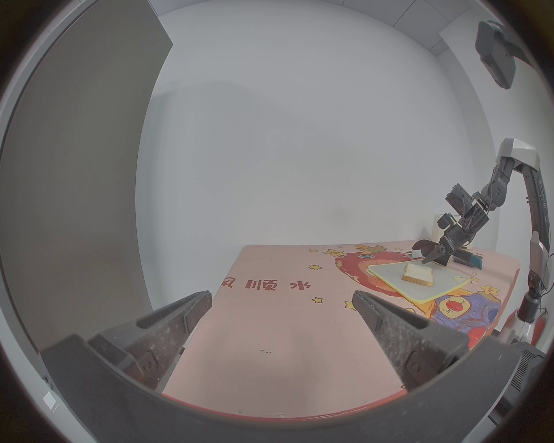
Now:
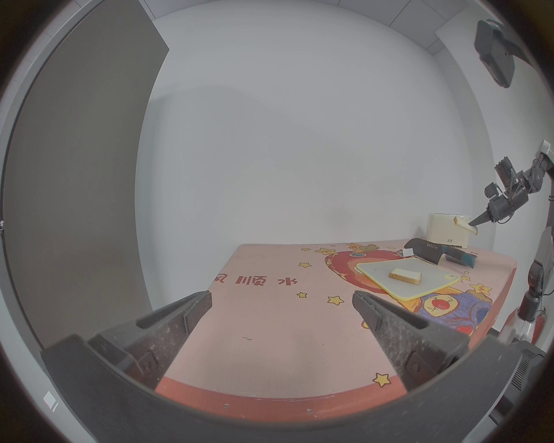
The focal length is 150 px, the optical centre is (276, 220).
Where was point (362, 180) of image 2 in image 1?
[369, 180]
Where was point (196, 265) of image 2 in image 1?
[198, 267]
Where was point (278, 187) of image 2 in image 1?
[284, 186]
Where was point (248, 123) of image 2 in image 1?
[253, 120]
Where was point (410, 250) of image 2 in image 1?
[419, 251]
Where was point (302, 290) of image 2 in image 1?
[316, 295]
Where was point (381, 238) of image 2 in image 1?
[388, 239]
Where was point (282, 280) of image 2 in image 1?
[294, 284]
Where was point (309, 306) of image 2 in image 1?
[327, 312]
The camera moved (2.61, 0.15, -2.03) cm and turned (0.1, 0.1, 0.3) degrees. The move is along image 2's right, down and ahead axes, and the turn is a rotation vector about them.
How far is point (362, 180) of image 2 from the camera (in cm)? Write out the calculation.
Match in image 1: (369, 180)
Lens distortion: too large to triangulate
Depth by eye ≈ 65.9 cm
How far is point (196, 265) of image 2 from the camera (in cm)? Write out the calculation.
Match in image 1: (198, 267)
Lens distortion: too large to triangulate
Depth by eye ≈ 64.1 cm
